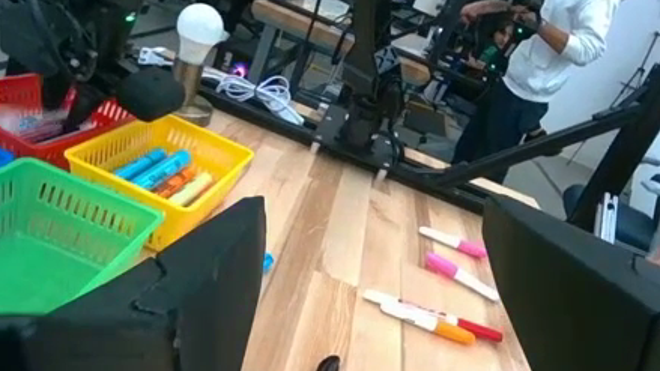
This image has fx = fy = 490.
In image terms, is the yellow plastic bin seen at (133, 135) left of the end effector? Write 1 for yes and 0 for no. -> 1
What is the forward (approach-axis) distance from the jaw tips to the light blue marker seen at (143, 162)? Reply in plain English. -> Approx. 33.2 centimetres.
hmm, the light blue marker seen at (143, 162)... left of my hand or right? Reply in plain English. -> Confirmed: left.
Distance the end effector must still advance to come level with the yellow plastic bin seen at (133, 135)? Reply in plain English. -> 34.2 centimetres ahead.
